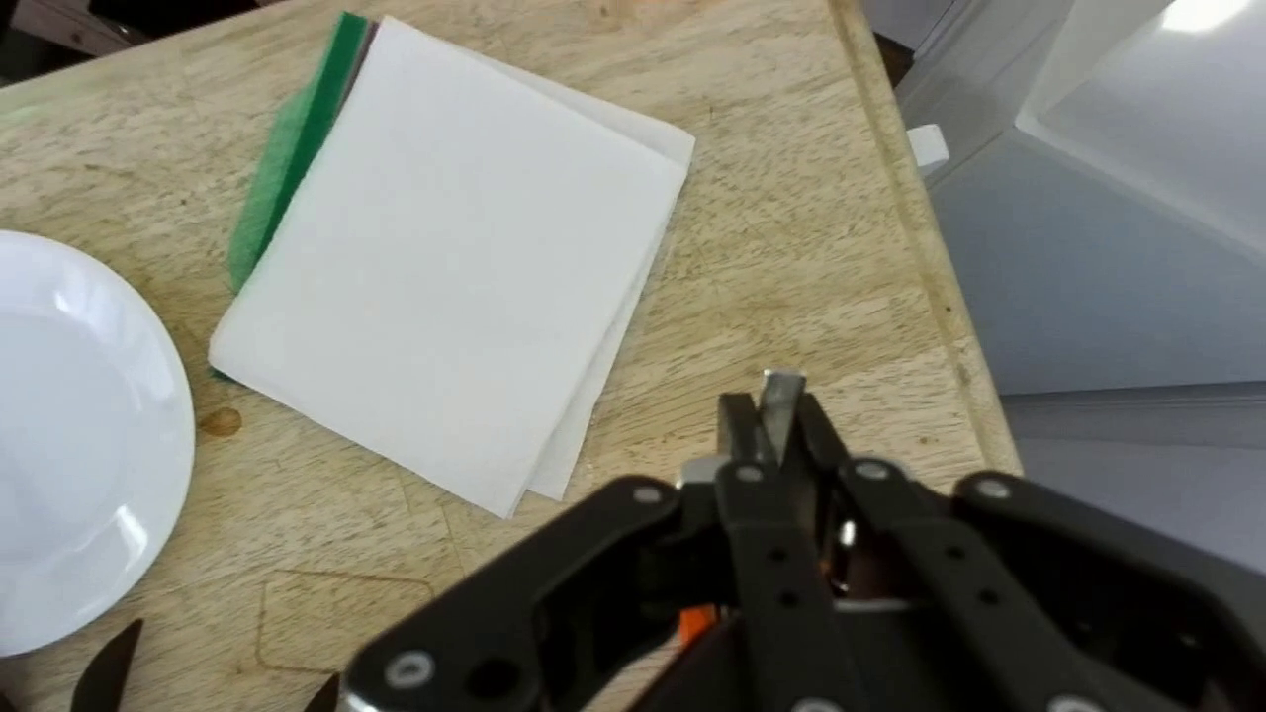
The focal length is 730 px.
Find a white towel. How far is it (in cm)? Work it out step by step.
Position in the image: (447, 268)
Edge pixels: (371, 449), (549, 81)
Size in pixels = √((549 - 371)² + (449 - 81)²) = 409 px
Real size ≈ 17.3 cm
Distance from the camera = focal length × real size / size in pixels = 730 × 17.3 / 409 = 30.9 cm
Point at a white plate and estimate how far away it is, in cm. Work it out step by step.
Position in the image: (78, 424)
Edge pixels: (97, 261), (97, 617)
Size in pixels = 617 - 261 = 356 px
Real size ≈ 14.2 cm
Distance from the camera = focal length × real size / size in pixels = 730 × 14.2 / 356 = 29.1 cm
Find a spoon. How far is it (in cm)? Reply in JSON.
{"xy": [781, 400], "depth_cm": 16.0}
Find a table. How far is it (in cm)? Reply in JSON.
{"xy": [822, 268], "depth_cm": 30.8}
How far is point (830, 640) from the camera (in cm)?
8.0
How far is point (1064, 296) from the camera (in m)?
0.559
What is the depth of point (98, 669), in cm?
28.1
